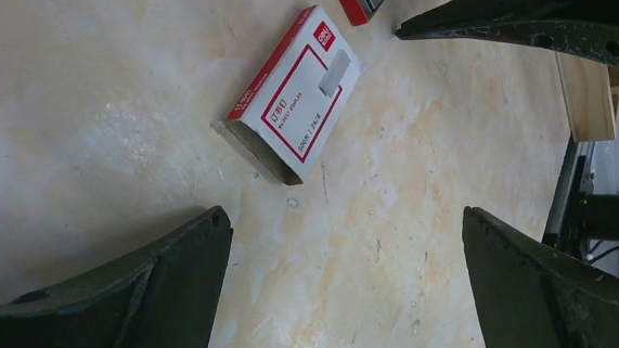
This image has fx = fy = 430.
In the photo, the red-and-white box seen at [284, 117] is found to the left of the gripper.
In the pointing direction, the distance still to close between the jaws and the red-and-white box seen at [284, 117] is 0.04 m.
